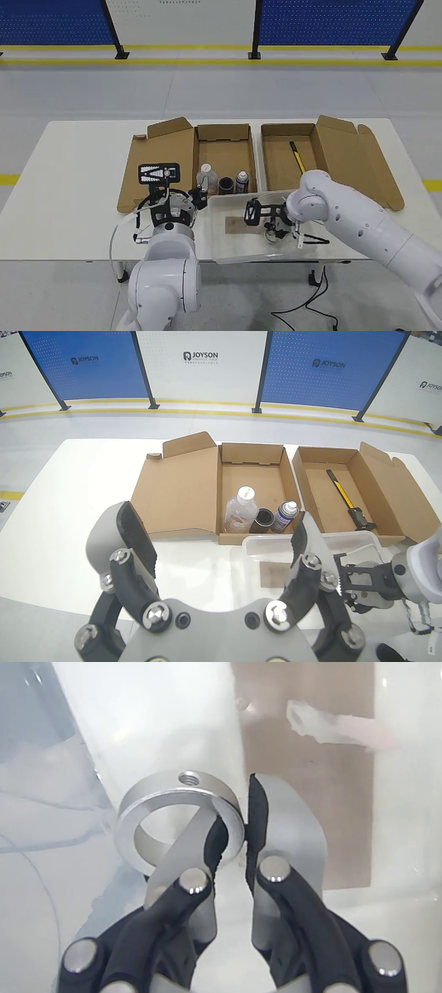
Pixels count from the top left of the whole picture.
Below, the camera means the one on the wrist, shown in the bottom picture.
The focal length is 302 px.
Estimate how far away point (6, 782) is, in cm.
11.5
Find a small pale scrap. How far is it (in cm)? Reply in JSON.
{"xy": [330, 730], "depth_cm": 13.4}
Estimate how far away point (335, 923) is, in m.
0.07
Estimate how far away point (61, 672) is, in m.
0.13
